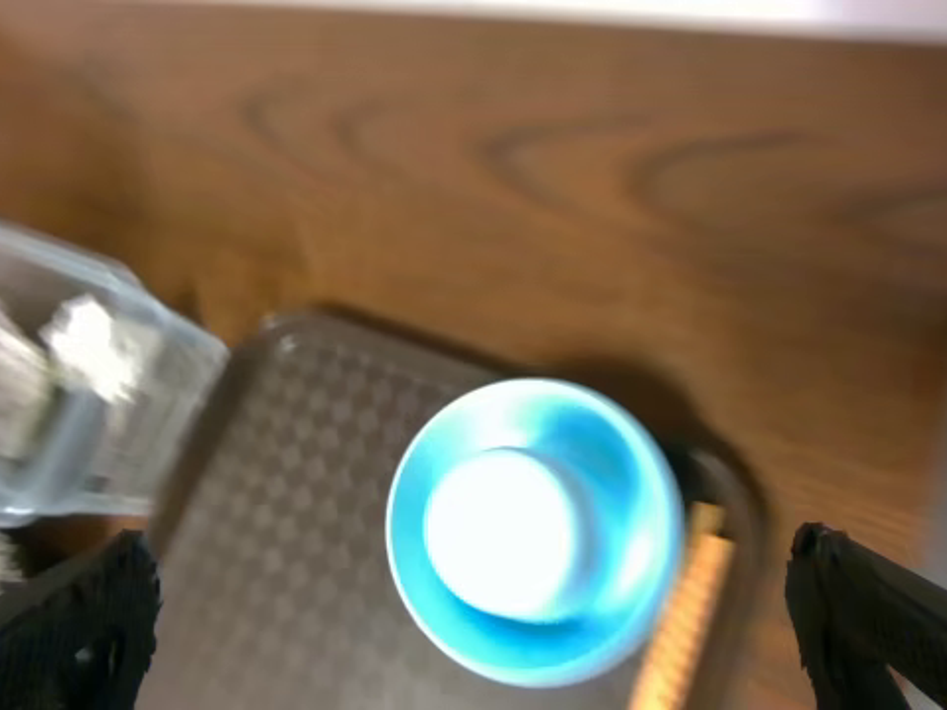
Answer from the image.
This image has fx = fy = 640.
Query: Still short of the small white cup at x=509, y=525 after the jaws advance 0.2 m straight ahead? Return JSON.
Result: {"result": false}
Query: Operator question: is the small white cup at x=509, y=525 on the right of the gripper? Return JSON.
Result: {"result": true}
